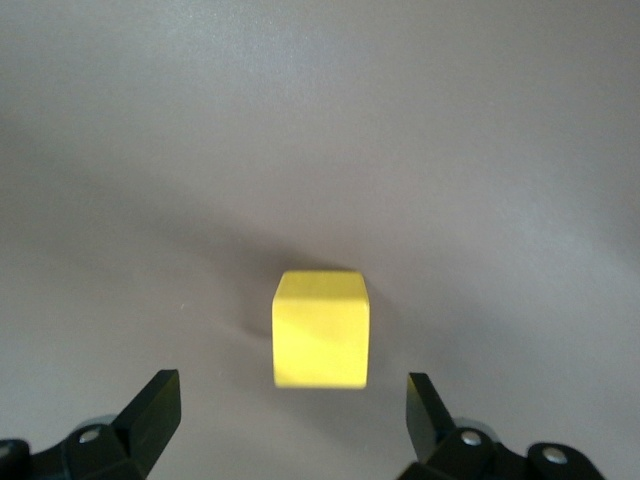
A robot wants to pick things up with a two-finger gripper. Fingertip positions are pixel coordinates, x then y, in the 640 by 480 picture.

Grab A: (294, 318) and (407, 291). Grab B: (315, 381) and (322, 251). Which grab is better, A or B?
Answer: B

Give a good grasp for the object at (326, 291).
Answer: [[261, 318], [382, 319]]

